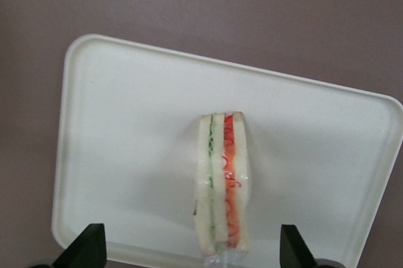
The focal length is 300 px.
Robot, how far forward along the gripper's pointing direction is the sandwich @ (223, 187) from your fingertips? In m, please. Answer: 0.109 m.
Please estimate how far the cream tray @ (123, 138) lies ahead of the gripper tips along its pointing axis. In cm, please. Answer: 18.5 cm.
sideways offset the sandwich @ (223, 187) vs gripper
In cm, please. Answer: 1.8 cm right.
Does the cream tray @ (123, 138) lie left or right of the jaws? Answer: Left.
